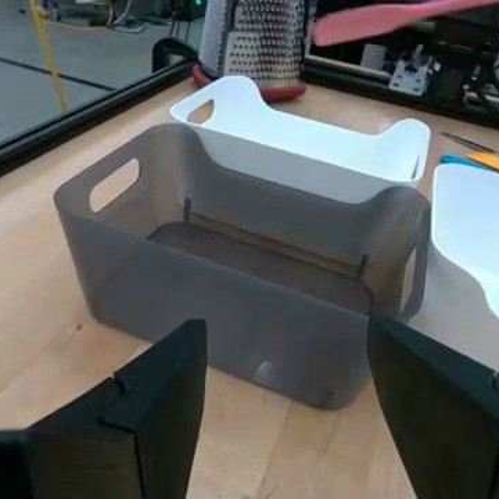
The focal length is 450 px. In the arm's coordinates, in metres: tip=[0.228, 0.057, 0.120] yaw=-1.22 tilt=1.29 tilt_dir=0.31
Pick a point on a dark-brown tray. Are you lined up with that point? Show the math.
Dark-brown tray: at (239, 283)
Spot straight below the gripper: below the picture
Error right in the picture: about -0.005 m
Error up in the picture: about 0.083 m
Picture right, in the arm's axes = (cos(yaw), sin(yaw)) = (cos(-1.22), sin(-1.22)) = (0.344, -0.939)
Picture up, in the arm's axes = (-sin(yaw), cos(yaw)) = (0.939, 0.344)
Move = error right * picture right + error up * picture up = -0.005 * (0.344, -0.939) + 0.083 * (0.939, 0.344) = (0.076, 0.033) m
New position = tip + move = (0.228, 0.057) + (0.076, 0.033) = (0.304, 0.090) m
Distance to move = sqrt(0.076^2 + 0.033^2) = 0.083 m
Lined up (within 0.02 m)? 0.083 >= 0.02, so no
